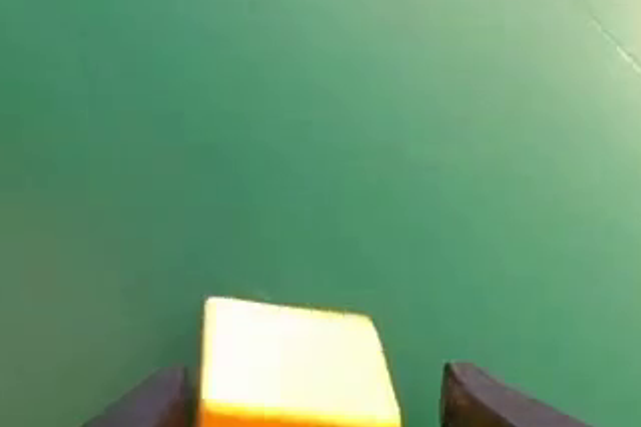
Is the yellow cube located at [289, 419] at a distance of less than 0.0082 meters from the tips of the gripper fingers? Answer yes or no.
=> no
